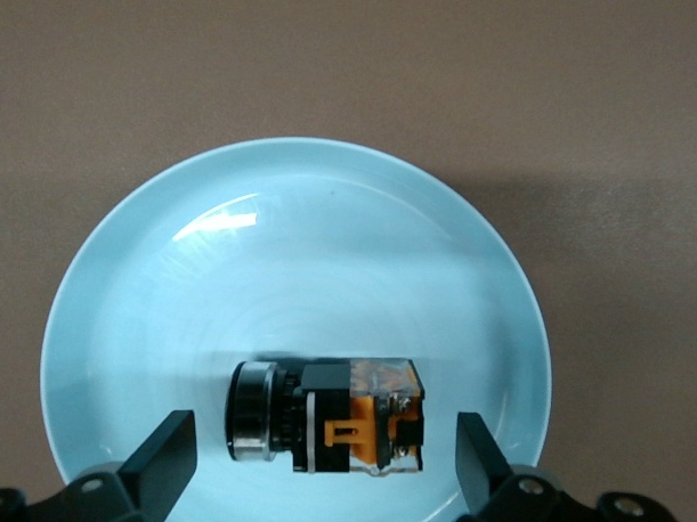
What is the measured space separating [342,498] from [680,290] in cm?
16.3

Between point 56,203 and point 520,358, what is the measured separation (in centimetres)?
18.9

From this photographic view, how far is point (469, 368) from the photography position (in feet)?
0.56

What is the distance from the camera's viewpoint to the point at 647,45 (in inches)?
6.59

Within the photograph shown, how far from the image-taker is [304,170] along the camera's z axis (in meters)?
0.16

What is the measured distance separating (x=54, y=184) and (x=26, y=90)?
3.5cm

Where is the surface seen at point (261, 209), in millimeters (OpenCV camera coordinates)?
(-32, -19, 165)

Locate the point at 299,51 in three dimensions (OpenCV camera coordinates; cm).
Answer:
(-1.8, -7.9, 16.7)

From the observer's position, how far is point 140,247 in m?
0.16

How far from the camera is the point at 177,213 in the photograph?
0.16 metres

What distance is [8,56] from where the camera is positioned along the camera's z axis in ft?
0.55

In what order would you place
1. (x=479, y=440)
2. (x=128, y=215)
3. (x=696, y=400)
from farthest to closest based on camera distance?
1. (x=696, y=400)
2. (x=128, y=215)
3. (x=479, y=440)

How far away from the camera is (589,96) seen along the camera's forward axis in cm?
16.9

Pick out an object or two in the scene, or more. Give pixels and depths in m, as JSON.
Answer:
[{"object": "pale blue plate", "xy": [157, 287], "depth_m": 0.168}, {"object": "orange switch", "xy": [329, 426], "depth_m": 0.144}]

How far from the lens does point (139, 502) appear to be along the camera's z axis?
0.11m

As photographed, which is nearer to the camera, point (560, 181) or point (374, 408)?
point (374, 408)

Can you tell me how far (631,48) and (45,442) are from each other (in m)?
0.28

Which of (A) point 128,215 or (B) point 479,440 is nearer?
(B) point 479,440
